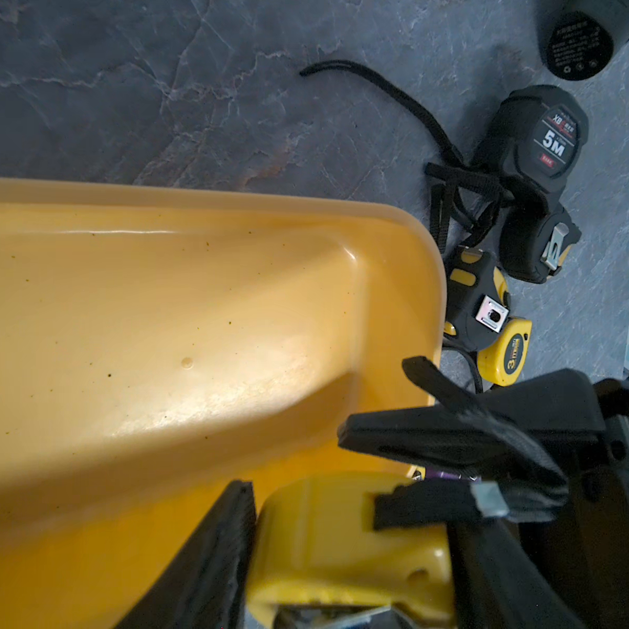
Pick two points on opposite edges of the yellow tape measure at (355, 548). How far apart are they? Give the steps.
Physical size ≈ 4.1 cm
Opposite edges: (255, 547), (448, 549)
Apparent size = √((448 − 255)² + (549 − 547)²) = 193 px
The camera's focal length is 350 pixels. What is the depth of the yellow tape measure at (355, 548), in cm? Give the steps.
Distance = focal length × physical size ÷ apparent size = 350 × 4.1 ÷ 193 = 7.4 cm
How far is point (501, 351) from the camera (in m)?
0.296
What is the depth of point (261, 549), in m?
0.076
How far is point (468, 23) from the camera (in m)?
0.230
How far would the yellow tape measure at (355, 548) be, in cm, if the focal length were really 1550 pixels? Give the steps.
Distance = focal length × physical size ÷ apparent size = 1550 × 4.1 ÷ 193 = 32.9 cm
